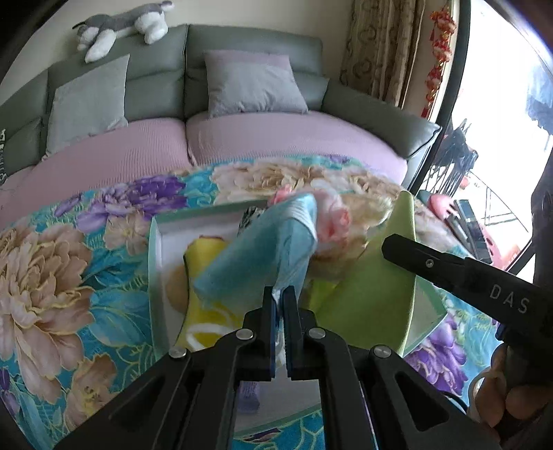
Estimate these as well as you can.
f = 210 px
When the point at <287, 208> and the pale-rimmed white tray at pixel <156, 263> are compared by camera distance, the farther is the pale-rimmed white tray at pixel <156, 263>.
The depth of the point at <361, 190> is 382mm.
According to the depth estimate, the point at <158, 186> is 321mm from the camera.
